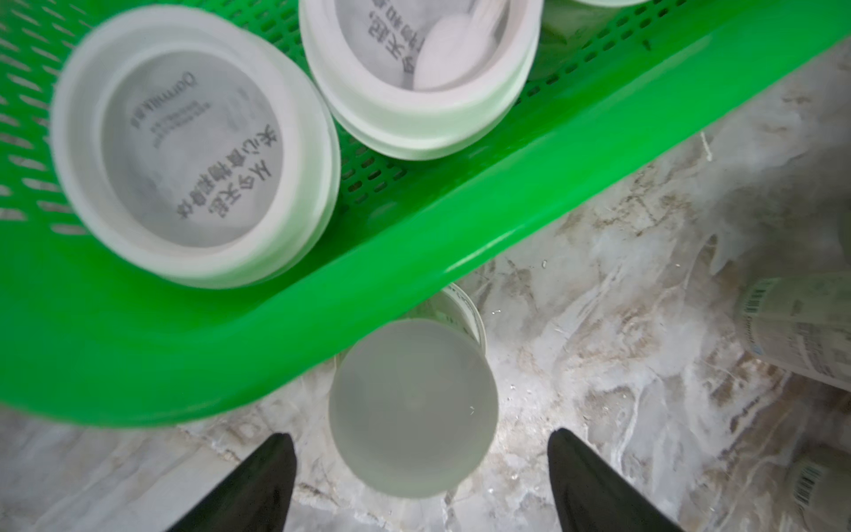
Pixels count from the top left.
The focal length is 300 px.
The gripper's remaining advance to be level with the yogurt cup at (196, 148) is 0.029 m.
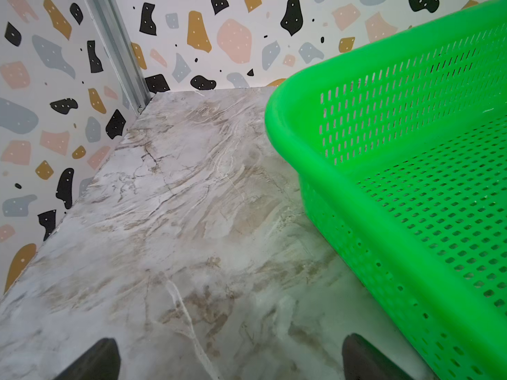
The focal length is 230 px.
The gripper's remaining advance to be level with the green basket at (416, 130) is 0.189 m.
